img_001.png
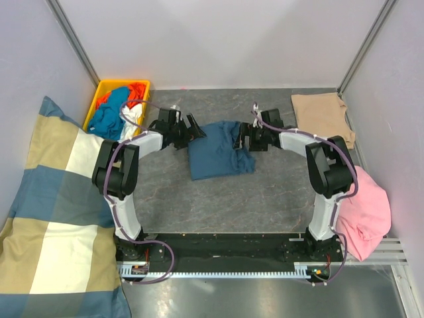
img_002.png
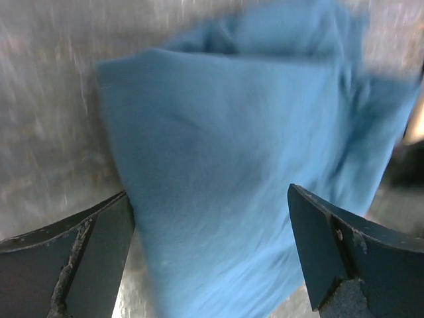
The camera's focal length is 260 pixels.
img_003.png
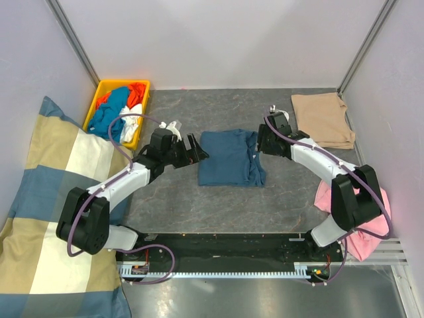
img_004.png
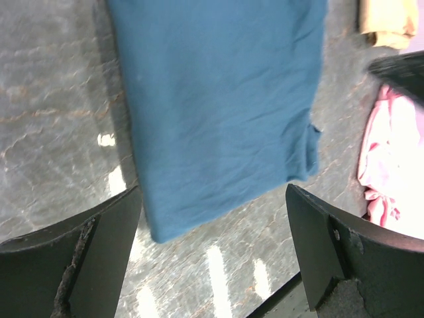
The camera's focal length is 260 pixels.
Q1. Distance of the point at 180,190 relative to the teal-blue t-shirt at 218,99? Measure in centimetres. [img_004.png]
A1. My estimate is 8.5 cm.

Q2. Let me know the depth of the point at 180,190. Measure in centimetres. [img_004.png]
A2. Roughly 22.2 cm.

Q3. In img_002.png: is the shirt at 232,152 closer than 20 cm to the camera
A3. yes

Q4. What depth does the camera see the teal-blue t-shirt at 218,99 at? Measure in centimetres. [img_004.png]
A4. Close to 22.8 cm.

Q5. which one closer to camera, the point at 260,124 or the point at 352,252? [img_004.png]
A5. The point at 352,252 is closest.

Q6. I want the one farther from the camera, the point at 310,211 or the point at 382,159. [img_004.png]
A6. The point at 382,159 lies farther out.

